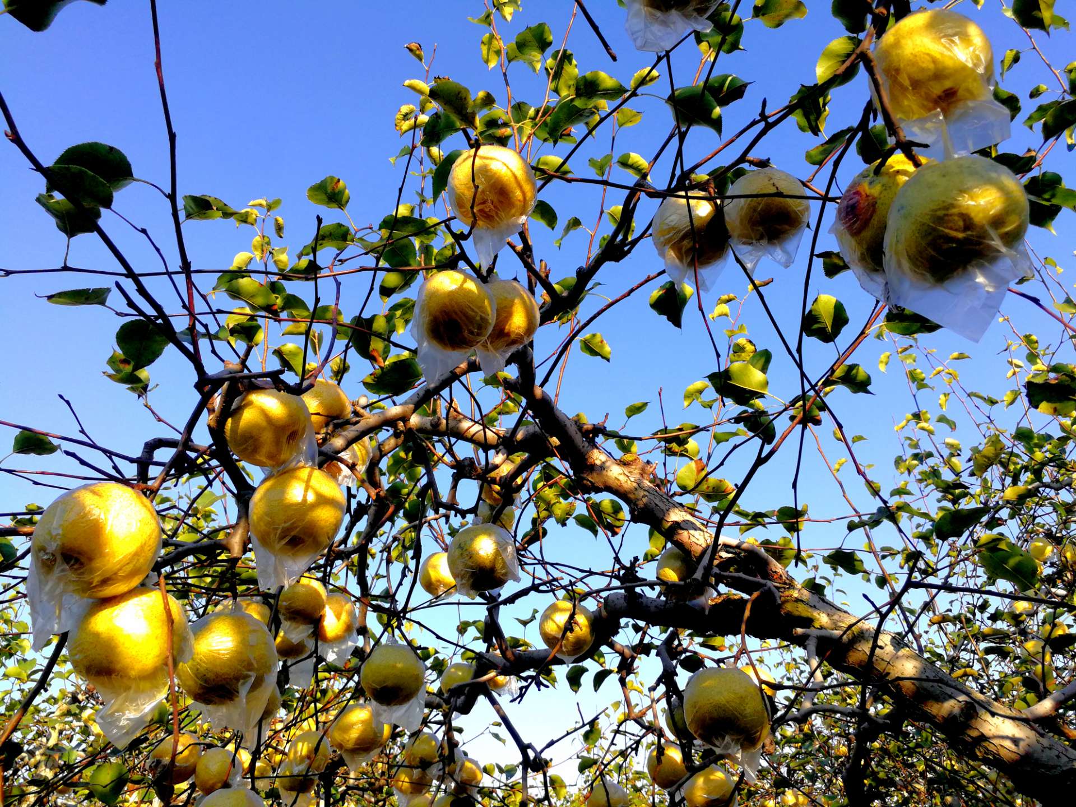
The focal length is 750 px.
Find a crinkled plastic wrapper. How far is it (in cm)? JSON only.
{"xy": [956, 242], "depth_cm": 47.8}
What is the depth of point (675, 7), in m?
0.63
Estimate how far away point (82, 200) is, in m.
0.63
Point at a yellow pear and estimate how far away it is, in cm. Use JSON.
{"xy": [98, 539], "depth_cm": 55.5}
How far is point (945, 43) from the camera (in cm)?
51.1
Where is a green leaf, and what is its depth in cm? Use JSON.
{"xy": [80, 297], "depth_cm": 70.3}
